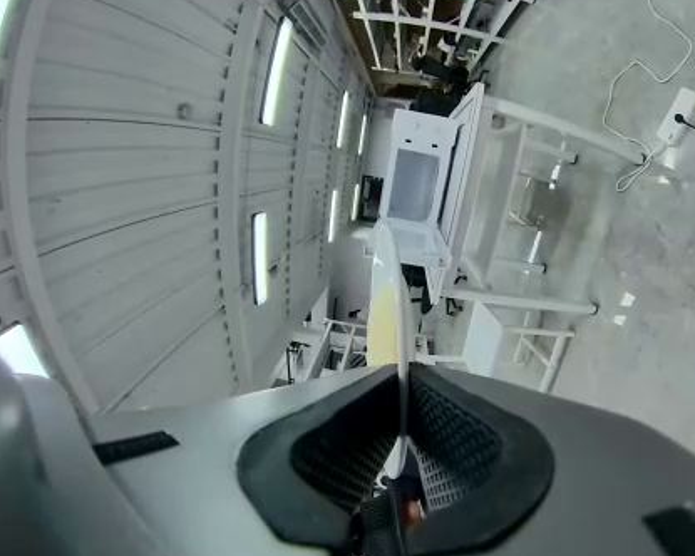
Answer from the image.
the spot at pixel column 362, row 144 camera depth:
4.044 meters
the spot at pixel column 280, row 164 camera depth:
3.593 meters
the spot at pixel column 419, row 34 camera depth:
2.472 meters
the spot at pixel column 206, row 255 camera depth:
2.648 meters
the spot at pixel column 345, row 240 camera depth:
4.174 meters
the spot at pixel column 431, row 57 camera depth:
2.623 meters
